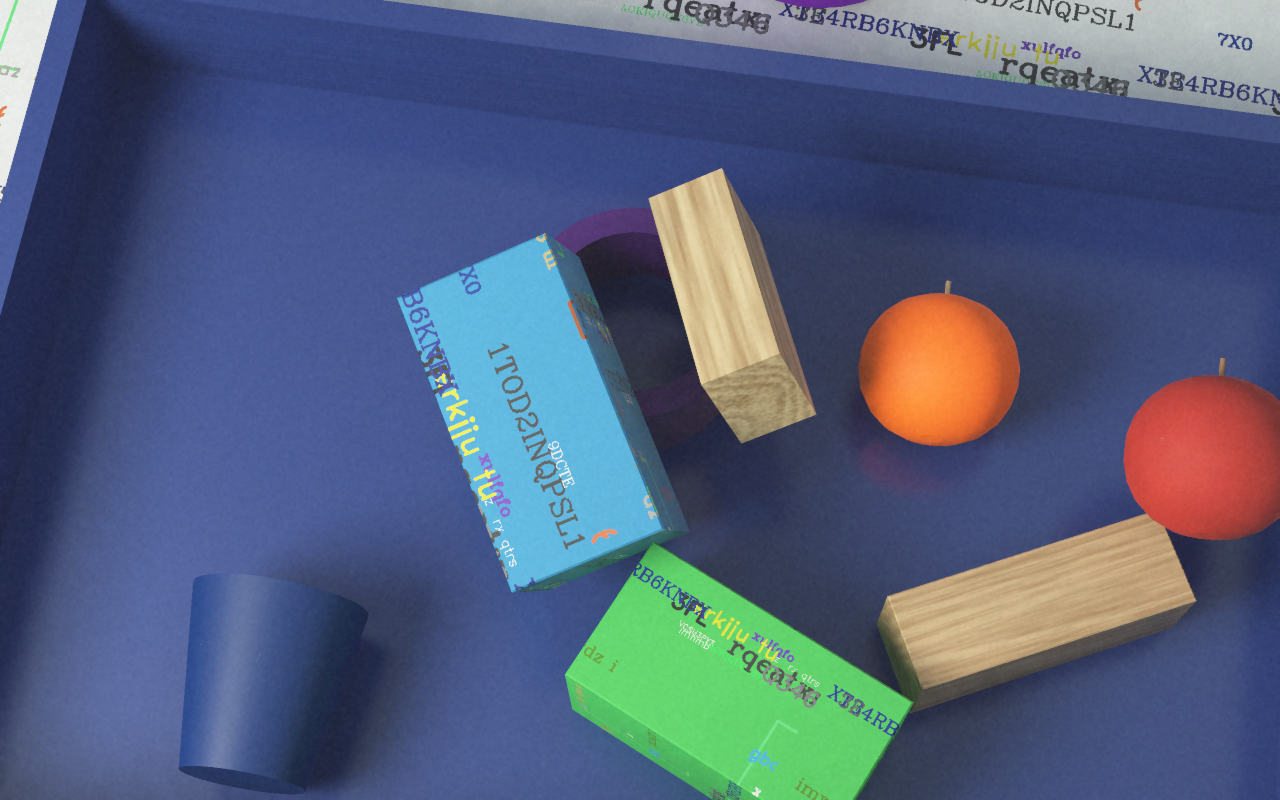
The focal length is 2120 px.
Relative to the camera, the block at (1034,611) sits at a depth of 887 millimeters.
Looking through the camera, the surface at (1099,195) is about 1007 millimeters away.
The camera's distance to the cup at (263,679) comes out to 863 millimeters.
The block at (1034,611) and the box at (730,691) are 136 millimeters apart.
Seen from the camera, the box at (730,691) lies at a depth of 855 millimeters.
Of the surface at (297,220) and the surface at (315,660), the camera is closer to the surface at (315,660).
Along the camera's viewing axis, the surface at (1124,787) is 913 millimeters out.
